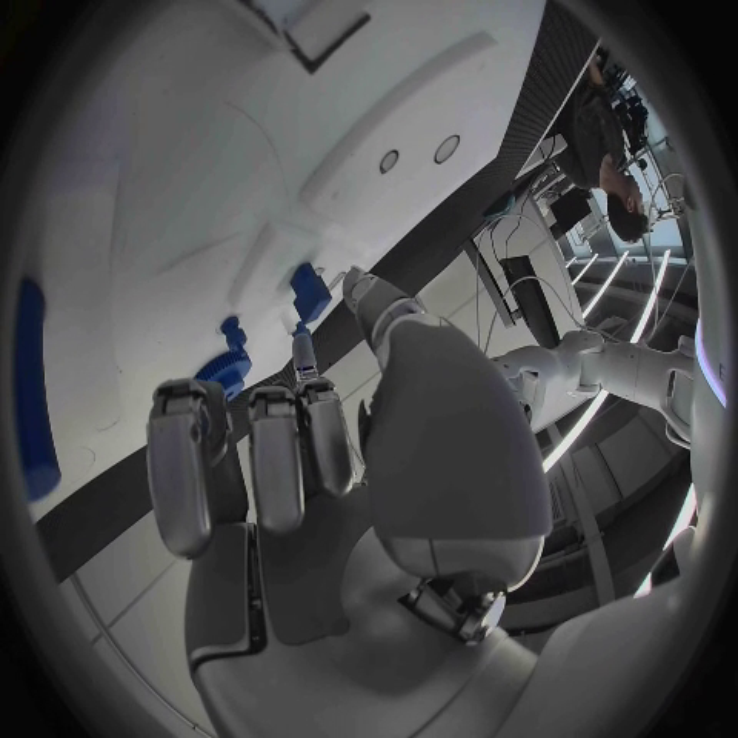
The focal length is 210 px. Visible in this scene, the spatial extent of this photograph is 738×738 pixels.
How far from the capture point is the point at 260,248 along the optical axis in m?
0.091

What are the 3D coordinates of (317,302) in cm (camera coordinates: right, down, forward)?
(-2.9, -3.4, 12.7)

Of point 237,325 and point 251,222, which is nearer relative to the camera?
point 251,222

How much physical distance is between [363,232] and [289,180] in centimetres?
8.4

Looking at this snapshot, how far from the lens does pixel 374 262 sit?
21.8 cm

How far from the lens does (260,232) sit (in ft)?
0.274

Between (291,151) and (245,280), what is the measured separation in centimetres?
6.4

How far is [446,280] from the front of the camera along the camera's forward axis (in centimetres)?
121.8

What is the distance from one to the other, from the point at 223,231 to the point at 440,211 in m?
0.262

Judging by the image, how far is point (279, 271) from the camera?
4.61 inches

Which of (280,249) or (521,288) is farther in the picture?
(521,288)

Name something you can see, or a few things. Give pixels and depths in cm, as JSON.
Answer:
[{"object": "small blue peg", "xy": [308, 291], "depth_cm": 12.8}]

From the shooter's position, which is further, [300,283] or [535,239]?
[535,239]

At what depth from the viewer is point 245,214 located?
0.226ft

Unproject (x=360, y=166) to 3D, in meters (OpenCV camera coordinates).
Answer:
(-0.002, -0.077, 0.081)

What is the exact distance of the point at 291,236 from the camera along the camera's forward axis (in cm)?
9.9

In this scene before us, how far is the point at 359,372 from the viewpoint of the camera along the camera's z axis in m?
1.562

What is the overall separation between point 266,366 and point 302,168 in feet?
0.767
